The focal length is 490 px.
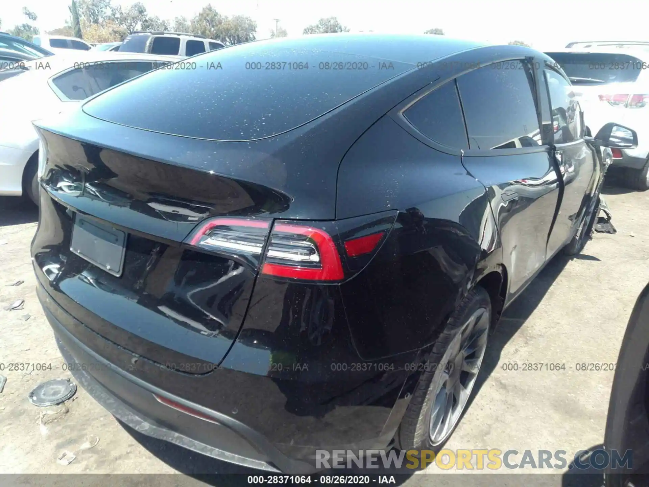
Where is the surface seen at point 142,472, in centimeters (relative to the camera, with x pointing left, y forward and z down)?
(76, 206, 96)

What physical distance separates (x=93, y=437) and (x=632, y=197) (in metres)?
6.73

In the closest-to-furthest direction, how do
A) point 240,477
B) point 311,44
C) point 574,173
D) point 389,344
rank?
1. point 389,344
2. point 240,477
3. point 311,44
4. point 574,173

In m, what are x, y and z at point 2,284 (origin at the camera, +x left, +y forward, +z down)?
(2.28, 3.48, 0.29)

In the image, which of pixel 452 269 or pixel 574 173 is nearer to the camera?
pixel 452 269

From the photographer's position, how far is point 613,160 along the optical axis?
623 cm

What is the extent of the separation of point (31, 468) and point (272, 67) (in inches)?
78.5

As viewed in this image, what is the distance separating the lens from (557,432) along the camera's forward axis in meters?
2.39

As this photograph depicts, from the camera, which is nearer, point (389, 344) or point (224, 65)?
point (389, 344)

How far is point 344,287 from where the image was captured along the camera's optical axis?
1442 millimetres

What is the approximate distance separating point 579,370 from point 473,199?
1.56m

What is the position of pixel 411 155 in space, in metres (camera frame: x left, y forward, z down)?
(-0.32, 1.79, -0.32)

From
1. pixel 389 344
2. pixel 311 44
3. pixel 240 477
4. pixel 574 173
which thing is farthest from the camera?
pixel 574 173

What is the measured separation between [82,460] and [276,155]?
1.61 m

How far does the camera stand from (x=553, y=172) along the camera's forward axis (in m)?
2.78

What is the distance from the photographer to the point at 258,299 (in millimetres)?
1437

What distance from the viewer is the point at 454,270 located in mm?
1838

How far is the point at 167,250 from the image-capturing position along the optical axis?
1.53 metres

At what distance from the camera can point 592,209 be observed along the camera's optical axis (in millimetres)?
4324

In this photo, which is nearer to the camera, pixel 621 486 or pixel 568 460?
pixel 621 486

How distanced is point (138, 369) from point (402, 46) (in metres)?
1.84

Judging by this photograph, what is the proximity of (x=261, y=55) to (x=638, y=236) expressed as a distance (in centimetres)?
447

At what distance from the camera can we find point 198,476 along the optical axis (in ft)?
6.76
